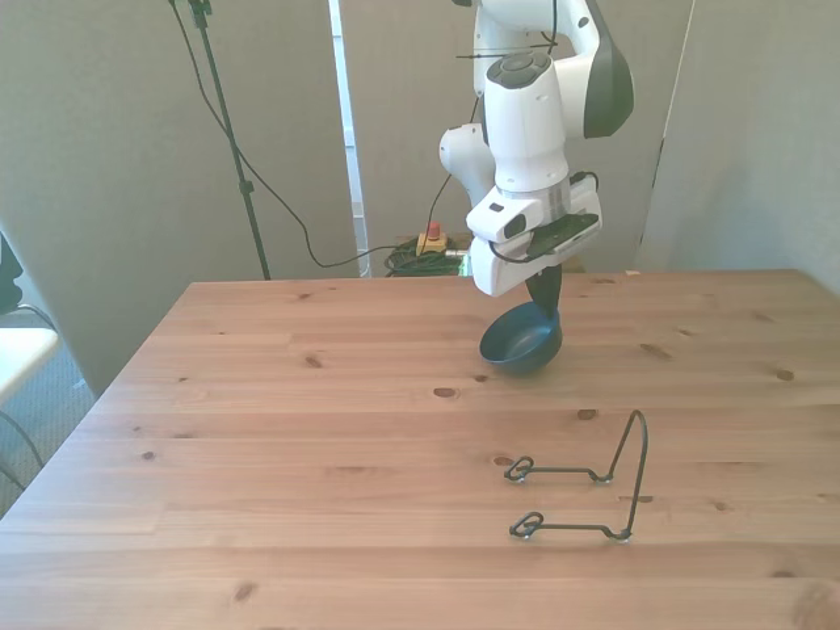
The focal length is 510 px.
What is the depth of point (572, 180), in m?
0.653
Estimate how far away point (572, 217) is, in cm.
66.6
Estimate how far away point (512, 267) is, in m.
0.644
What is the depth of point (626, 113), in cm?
60.8
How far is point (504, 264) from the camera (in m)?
0.635
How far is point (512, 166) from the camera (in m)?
0.578
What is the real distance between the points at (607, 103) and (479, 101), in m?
0.149
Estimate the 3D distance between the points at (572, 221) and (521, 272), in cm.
9.8
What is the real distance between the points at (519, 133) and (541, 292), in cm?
23.2
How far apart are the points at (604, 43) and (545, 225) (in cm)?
22.4
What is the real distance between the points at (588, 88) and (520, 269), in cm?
22.2
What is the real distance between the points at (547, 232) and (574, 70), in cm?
18.9
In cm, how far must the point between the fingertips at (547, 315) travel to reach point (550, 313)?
1.7
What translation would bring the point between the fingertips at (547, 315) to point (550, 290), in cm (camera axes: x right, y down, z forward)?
-0.5, -3.5, -3.6
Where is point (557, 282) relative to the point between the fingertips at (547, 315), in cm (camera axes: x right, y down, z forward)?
0.3, -4.5, -3.7
